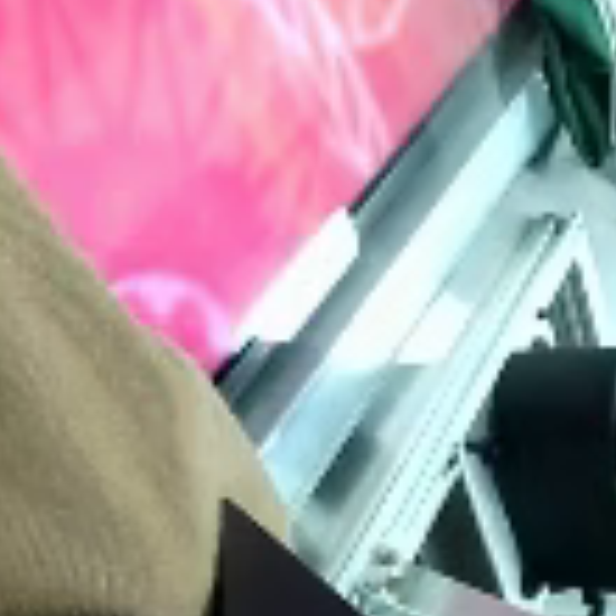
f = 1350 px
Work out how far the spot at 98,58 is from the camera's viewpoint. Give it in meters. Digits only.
0.510
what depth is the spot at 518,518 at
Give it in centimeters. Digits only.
77.0
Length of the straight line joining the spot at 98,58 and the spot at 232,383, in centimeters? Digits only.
16.2
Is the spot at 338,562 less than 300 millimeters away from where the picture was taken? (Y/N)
N
